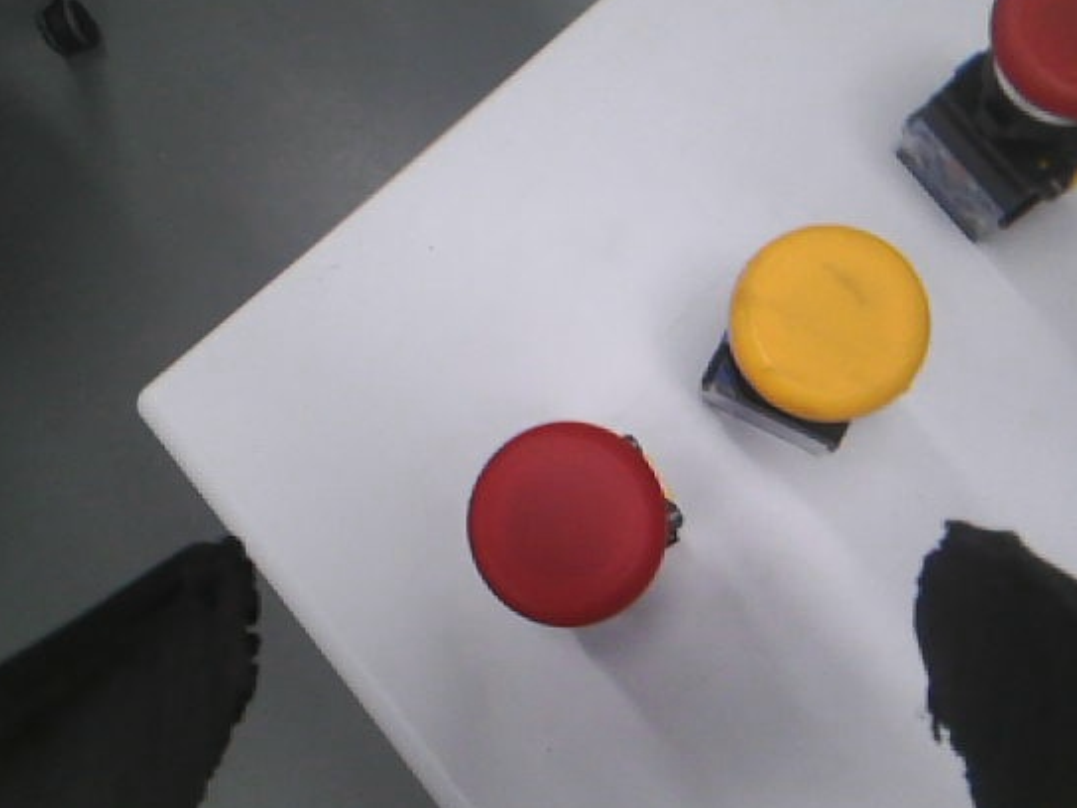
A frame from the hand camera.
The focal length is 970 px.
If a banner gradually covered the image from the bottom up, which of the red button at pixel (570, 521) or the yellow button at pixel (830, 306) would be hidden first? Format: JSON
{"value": "the red button"}

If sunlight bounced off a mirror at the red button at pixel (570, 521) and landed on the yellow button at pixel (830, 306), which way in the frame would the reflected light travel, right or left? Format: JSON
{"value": "right"}

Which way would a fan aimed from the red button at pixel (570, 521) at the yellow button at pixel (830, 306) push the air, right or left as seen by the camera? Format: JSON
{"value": "right"}

